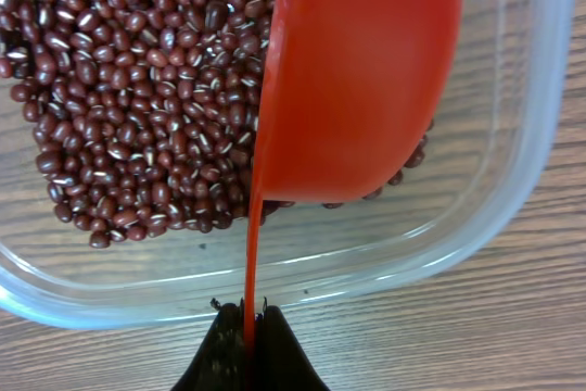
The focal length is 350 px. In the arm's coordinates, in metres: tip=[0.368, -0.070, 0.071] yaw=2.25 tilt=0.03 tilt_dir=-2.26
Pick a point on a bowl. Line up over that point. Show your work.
Bowl: at (353, 250)
Spot straight below the gripper: (261, 203)
Offset right in the picture ≈ 0.045 m
Offset up in the picture ≈ -0.025 m
Picture right, in the arm's axes = (cos(yaw), sin(yaw)) = (cos(2.25), sin(2.25)) = (-0.628, 0.778)
Picture up, in the arm's axes = (-sin(yaw), cos(yaw)) = (-0.778, -0.628)
Move = offset right · picture right + offset up · picture up = 0.045 · (-0.628, 0.778) + (-0.025) · (-0.778, -0.628) = (-0.009, 0.051) m
Target = tip + move = (0.368, -0.070) + (-0.009, 0.051) = (0.359, -0.019) m
Distance to move = √((-0.009)² + 0.051²) = 0.052 m
Lined up to begin with (within 0.02 m)? 0.052 ≥ 0.02, so no
